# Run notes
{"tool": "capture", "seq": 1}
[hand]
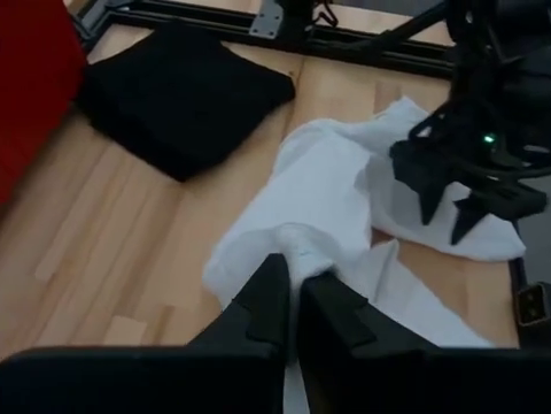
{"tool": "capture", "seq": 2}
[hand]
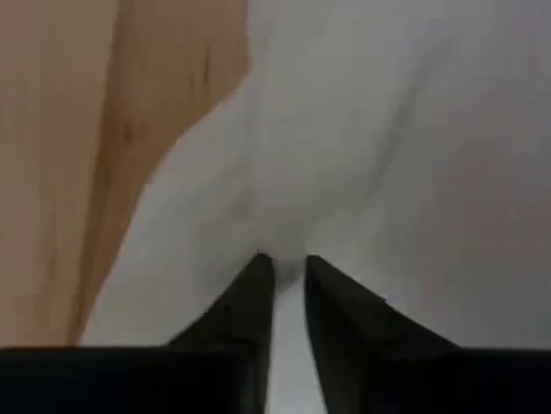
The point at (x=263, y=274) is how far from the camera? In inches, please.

3.6

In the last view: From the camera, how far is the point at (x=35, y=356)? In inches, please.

1.4

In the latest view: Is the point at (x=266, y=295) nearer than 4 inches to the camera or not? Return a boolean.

True

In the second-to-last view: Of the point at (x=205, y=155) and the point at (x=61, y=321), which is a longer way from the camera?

point at (x=205, y=155)

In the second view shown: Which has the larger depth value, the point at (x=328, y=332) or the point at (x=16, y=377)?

point at (x=328, y=332)

